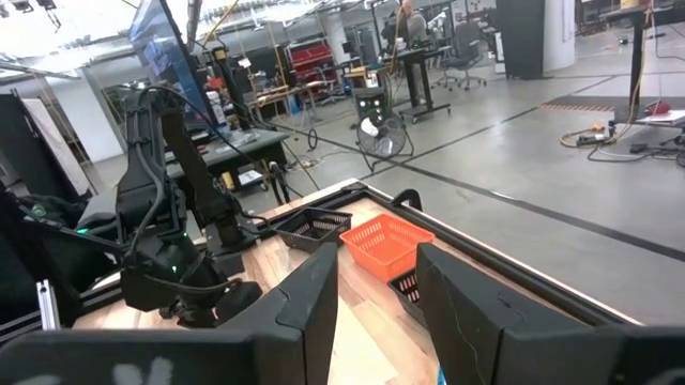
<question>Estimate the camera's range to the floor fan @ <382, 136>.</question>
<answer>3.81 m.</answer>
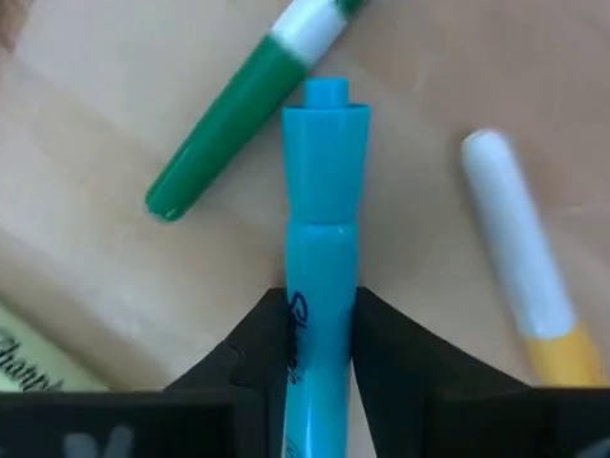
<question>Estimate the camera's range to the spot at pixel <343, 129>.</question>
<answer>0.08 m.</answer>
